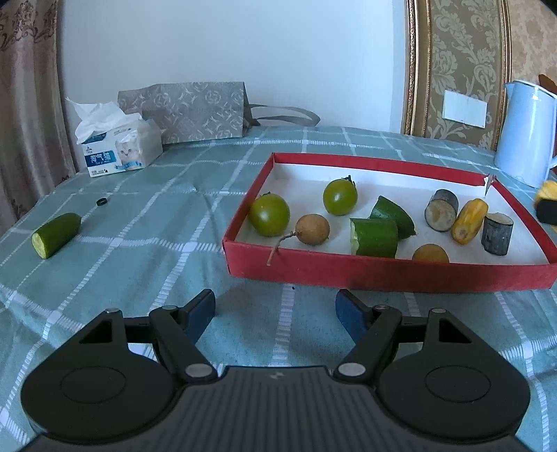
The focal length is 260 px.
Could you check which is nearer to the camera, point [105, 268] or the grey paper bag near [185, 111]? point [105, 268]
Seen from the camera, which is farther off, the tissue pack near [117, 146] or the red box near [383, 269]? the tissue pack
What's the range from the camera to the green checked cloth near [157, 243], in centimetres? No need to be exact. about 23 centimetres
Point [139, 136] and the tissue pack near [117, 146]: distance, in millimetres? about 45 millimetres
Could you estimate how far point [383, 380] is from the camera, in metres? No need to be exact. about 0.05 metres
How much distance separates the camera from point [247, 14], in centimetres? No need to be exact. about 57 centimetres
